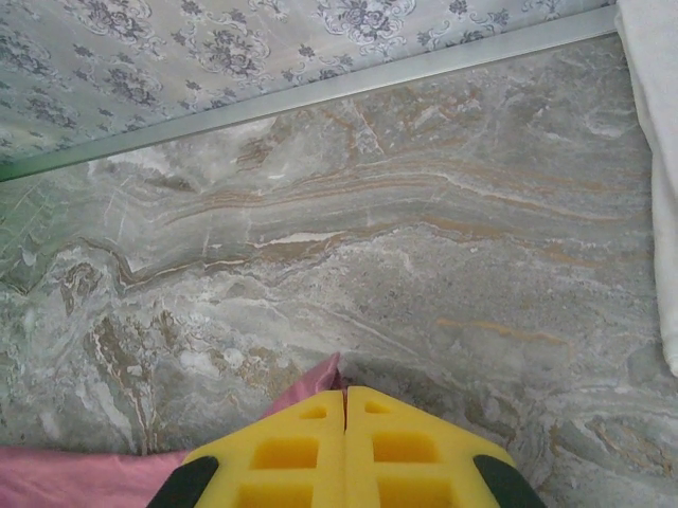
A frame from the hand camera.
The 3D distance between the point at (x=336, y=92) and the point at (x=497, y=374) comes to 0.236 meters.
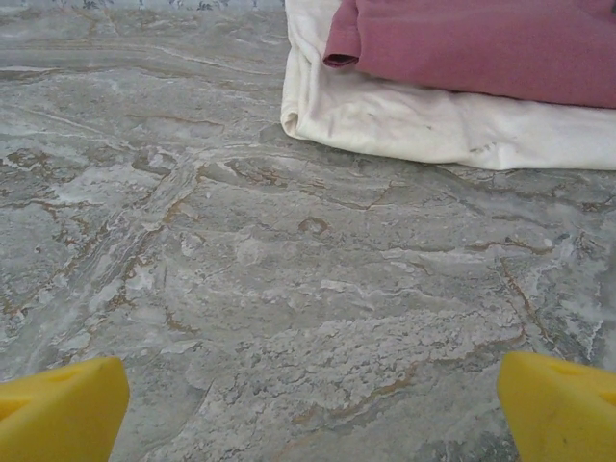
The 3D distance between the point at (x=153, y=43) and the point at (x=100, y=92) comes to 0.076 meters.
